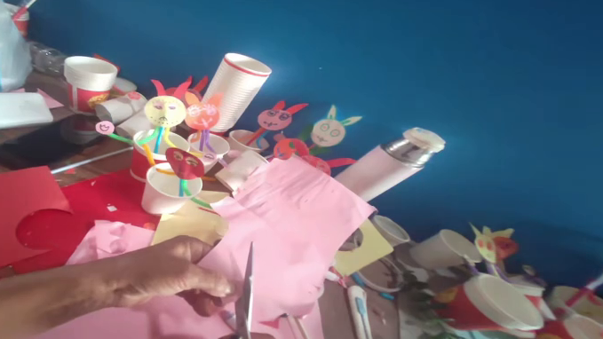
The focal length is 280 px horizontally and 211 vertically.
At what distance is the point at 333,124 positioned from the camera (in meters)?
0.461

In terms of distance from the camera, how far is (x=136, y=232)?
296 millimetres

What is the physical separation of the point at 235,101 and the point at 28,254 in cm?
35.6

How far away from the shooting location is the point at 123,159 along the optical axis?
36.2 cm

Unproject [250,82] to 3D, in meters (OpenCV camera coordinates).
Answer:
(-0.073, -0.167, 0.389)

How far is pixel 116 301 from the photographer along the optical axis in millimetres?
185

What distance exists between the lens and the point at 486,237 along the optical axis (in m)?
0.553

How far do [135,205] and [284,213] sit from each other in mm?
193

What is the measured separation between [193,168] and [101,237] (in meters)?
0.143

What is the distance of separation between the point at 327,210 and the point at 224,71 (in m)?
0.285

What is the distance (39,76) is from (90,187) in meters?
0.377

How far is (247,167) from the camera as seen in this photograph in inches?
16.34

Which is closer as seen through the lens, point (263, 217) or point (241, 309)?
point (241, 309)

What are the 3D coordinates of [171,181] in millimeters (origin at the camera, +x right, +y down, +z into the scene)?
(-177, 23, 354)

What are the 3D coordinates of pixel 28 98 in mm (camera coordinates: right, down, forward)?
(-394, -138, 310)

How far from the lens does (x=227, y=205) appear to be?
31.9cm

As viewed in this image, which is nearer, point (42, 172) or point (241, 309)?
point (241, 309)

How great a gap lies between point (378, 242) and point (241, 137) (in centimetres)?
30.9

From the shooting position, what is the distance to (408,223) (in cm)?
58.4

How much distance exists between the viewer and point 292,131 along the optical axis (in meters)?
0.487
